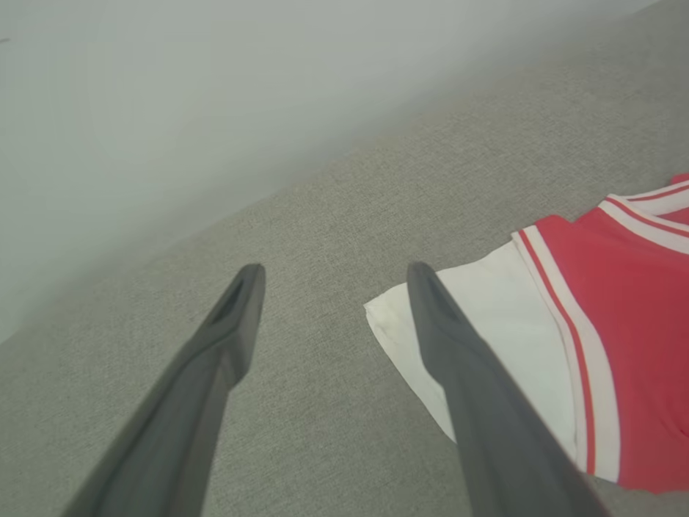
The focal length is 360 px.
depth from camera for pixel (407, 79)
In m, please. 0.51 m
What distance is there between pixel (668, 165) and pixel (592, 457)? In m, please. 0.23 m
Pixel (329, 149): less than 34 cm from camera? nope
